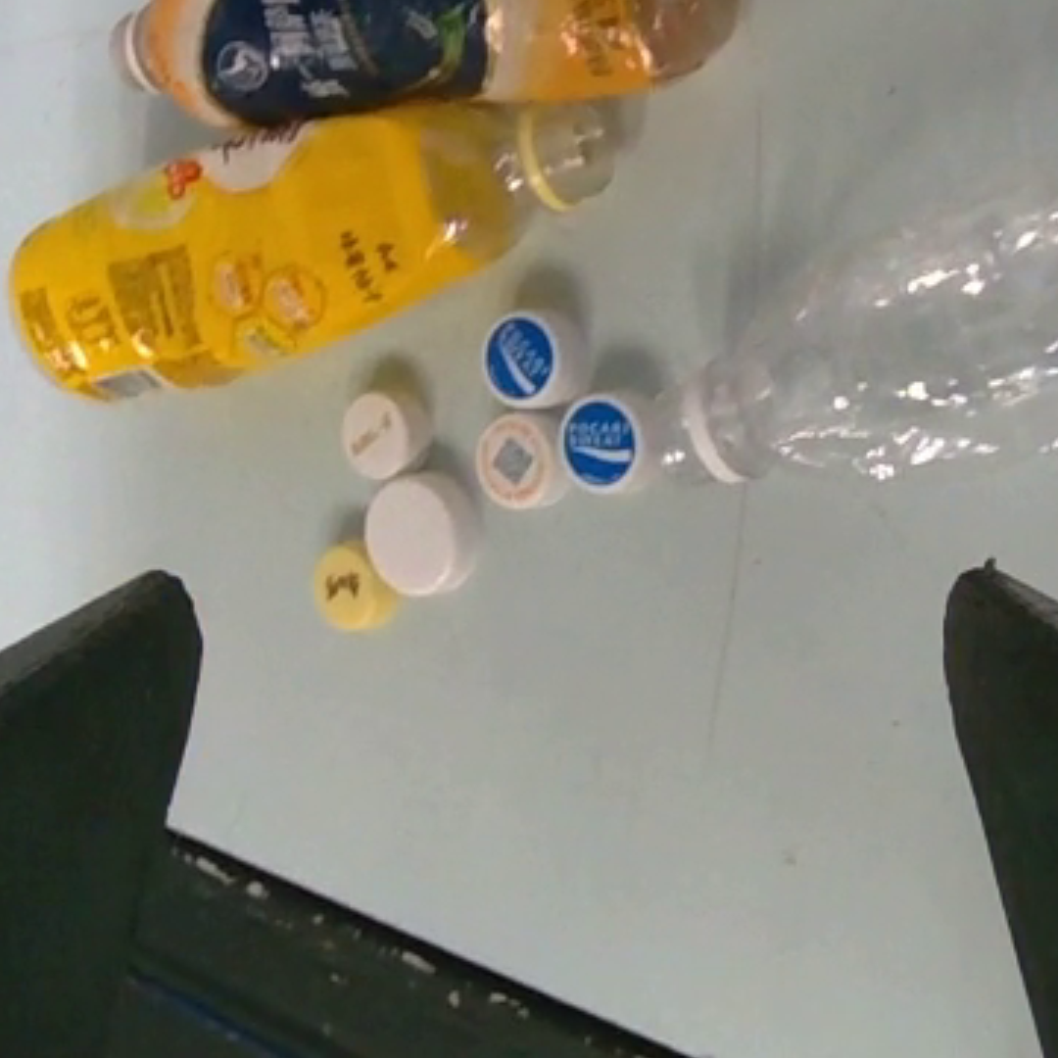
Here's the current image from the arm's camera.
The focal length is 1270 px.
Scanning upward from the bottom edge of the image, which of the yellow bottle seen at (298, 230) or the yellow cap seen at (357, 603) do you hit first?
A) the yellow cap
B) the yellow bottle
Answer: A
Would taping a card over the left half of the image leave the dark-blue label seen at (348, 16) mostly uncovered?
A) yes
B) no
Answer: B
